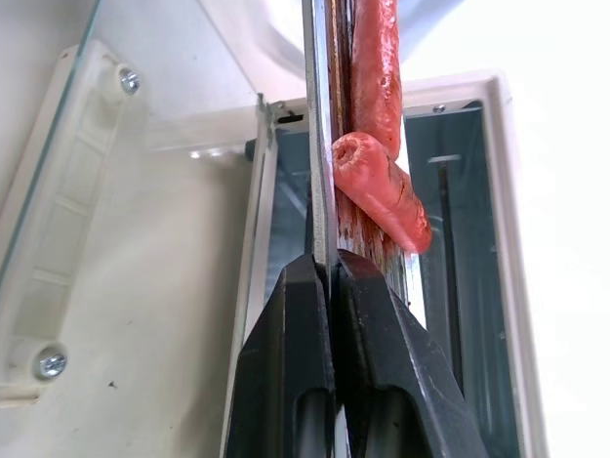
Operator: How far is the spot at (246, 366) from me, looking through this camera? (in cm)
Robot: ~6 cm.
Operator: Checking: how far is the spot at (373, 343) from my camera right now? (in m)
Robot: ~0.06 m.
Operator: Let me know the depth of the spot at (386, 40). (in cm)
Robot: ~13 cm.
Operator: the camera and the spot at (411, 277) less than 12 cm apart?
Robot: No.
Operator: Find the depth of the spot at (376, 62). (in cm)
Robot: ~12 cm.
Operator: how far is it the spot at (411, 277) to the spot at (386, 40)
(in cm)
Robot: ~9 cm.
